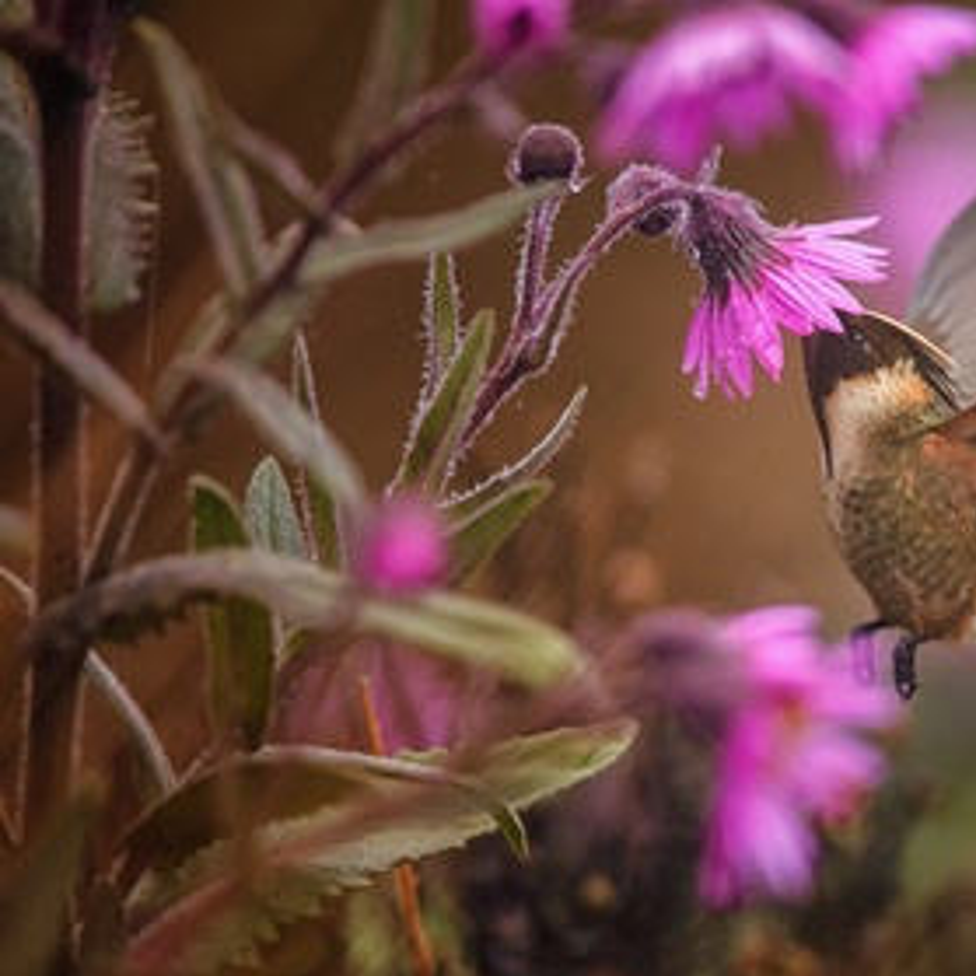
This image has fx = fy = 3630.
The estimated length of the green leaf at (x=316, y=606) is 2.8in.
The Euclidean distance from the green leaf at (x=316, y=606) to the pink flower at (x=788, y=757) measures 3.2in.
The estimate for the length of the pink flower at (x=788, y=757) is 1.7in.
